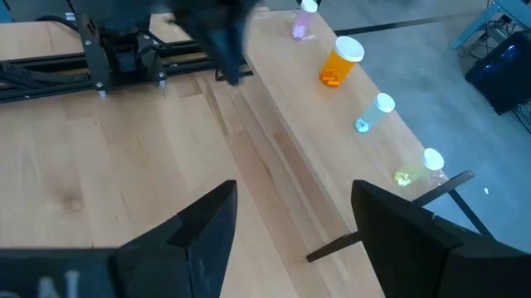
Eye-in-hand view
The yellowish bottle seen at (428, 164) lies roughly 28.0 centimetres from the fingertips.
Ignoring sideways offset, the orange bottle seen at (347, 54) is ahead of the fingertips along the gripper's axis by 30.4 centimetres.
In the plane normal to the approach direction, the tool must move to align with the orange bottle seen at (347, 54) by 10.4 centimetres right and 4.7 centimetres up.
The fingertips would draw level with the cap seen at (384, 102) after a forward move of 25.5 centimetres.
